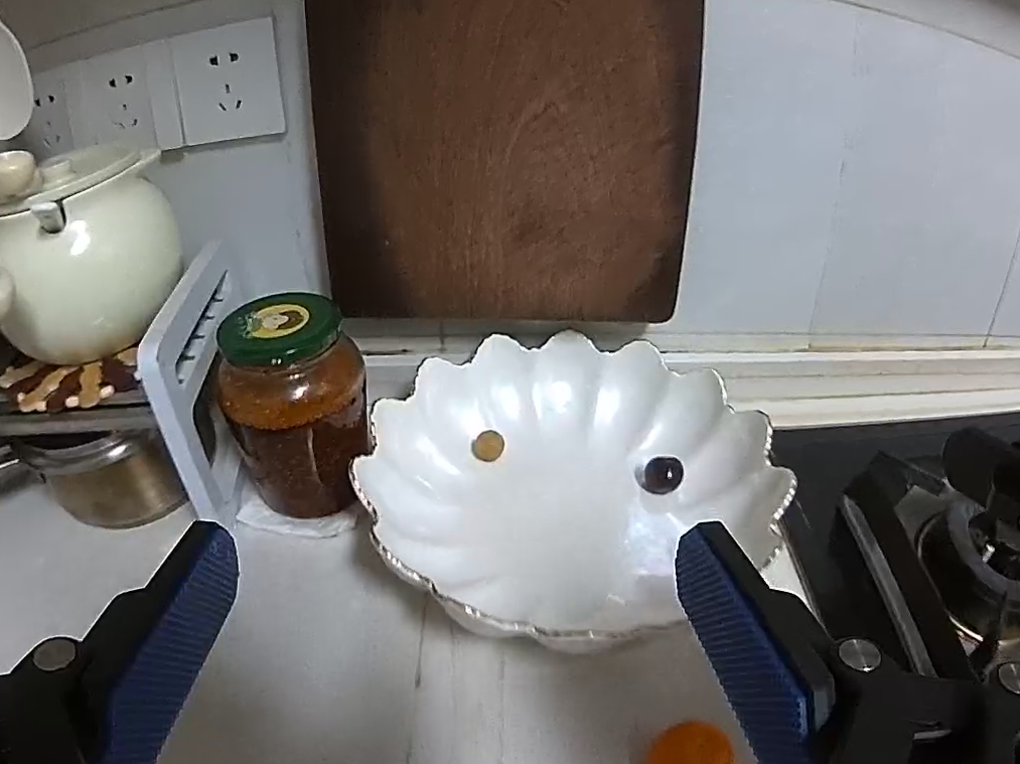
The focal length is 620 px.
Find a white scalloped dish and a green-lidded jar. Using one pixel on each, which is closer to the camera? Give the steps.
White scalloped dish: pixel (499, 482), depth ≈ 45.7 cm
Green-lidded jar: pixel (292, 382), depth ≈ 37.7 cm
Comparison: 37.7 < 45.7
Closer to the camera: green-lidded jar
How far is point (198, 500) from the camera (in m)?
0.379
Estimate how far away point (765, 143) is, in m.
0.419
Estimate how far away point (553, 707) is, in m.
0.308
